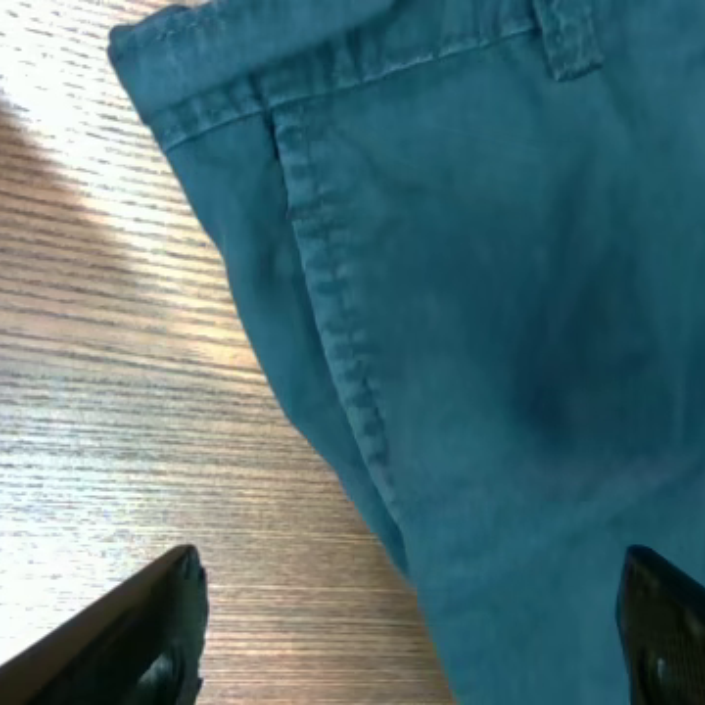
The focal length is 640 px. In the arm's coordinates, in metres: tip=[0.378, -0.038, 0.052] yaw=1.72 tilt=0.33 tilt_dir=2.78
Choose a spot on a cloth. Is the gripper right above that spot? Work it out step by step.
Cloth: pixel (627, 235)
Going straight down, the gripper lands at: (382, 483)
Offset right in the picture ≈ 0.056 m
Offset up in the picture ≈ 0.052 m
Picture right, in the arm's axes = (cos(yaw), sin(yaw)) = (cos(1.72), sin(1.72)) = (-0.149, 0.989)
Picture up, in the arm's axes = (-sin(yaw), cos(yaw)) = (-0.989, -0.149)
Move = offset right × picture right + offset up × picture up = 0.056 × (-0.149, 0.989) + 0.052 × (-0.989, -0.149) = (-0.060, 0.048) m
New position = tip + move = (0.378, -0.038) + (-0.060, 0.048) = (0.318, 0.010) m
Distance to move = √((-0.060)² + 0.048²) = 0.077 m
Lined up (within 0.02 m)? 0.077 ≥ 0.02, so no
